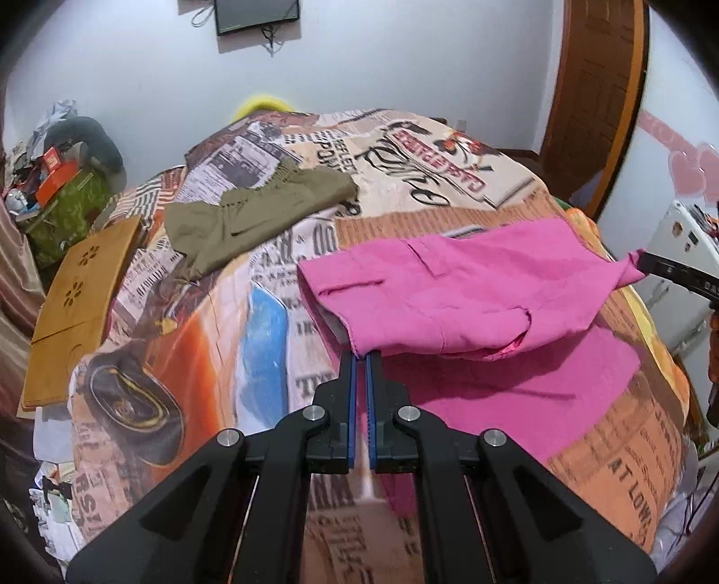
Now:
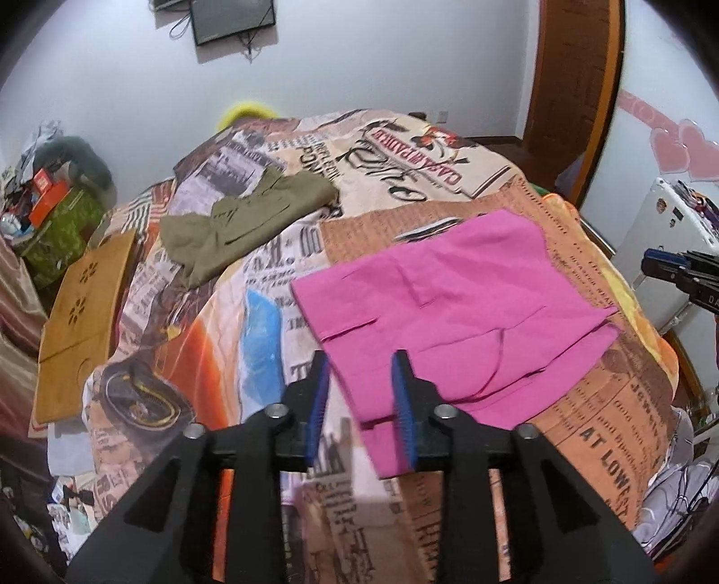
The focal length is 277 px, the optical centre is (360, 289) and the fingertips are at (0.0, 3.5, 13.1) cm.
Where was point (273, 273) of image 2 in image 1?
[282, 270]
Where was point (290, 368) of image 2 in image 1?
[295, 380]
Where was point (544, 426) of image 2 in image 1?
[573, 456]
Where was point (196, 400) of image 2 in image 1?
[187, 403]
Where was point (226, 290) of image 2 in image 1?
[228, 286]
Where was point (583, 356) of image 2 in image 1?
[611, 382]
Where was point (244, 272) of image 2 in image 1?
[250, 268]
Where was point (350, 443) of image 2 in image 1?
[360, 474]
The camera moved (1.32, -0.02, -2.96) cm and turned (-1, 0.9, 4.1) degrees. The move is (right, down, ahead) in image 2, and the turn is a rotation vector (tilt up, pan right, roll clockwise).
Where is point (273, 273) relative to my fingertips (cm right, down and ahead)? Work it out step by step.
Match in image 1: (282, 270)
Lens distortion: small
With the camera's turn undone = (282, 270) rotated by (1, -0.9, -4.1) degrees = (276, 271)
Disparity in x = 276 − 273 = 3 px, too small to triangulate
Depth ≈ 34.5 cm
Right of the camera ≈ -11.2 cm
Down from the camera ≈ -2.1 cm
From the fingertips = (right, down, depth) − fingertips = (-11.2, -2.1, 34.5) − (0.0, 3.5, 13.1) = (-11.2, -5.6, 21.4) cm
Is that point where the fingertips would close? no
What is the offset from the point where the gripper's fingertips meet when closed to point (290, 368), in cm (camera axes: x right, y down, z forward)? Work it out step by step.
Match in image 1: (295, 380)
Lens distortion: small
With the camera's turn undone = (295, 380) rotated by (1, -0.9, -4.1) degrees = (297, 380)
Disparity in y = 380 − 368 = 12 px
Pixels from centre = 380 − 289 = 91 px
Depth = (focal length × move down − pixels from centre × move ahead) ÷ disparity = (277 × (-0.02) − 91 × (-2.96)) ÷ 12 = (-5.54 − (-269.36)) ÷ 12 = 263.82 ÷ 12 = 22.0 cm
Right of the camera ≈ -5.8 cm
Down from the camera ≈ 6.6 cm
From the fingertips = (right, down, depth) − fingertips = (-5.8, 6.6, 22.0) − (0.0, 3.5, 13.1) = (-5.8, 3.1, 8.9) cm
Is that point where the fingertips would close? no
